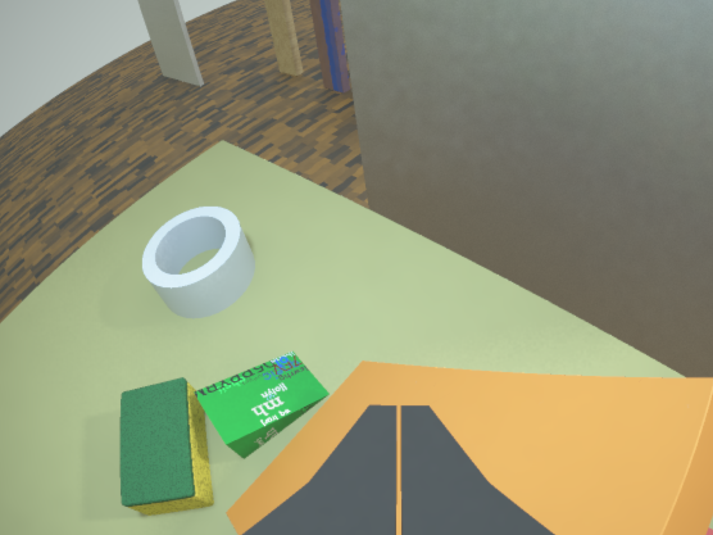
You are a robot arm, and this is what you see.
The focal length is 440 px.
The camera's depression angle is 49°.
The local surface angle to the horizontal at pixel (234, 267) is 90°.
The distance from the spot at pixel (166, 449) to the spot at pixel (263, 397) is 9 centimeters.
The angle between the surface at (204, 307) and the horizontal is 90°.
